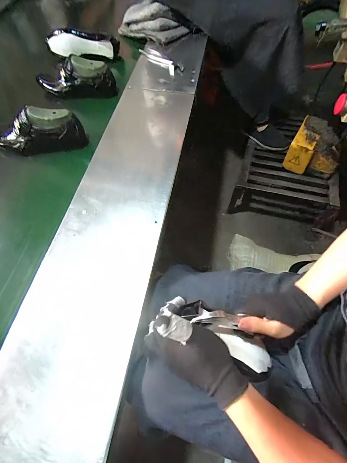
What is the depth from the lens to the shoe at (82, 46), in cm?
84.0
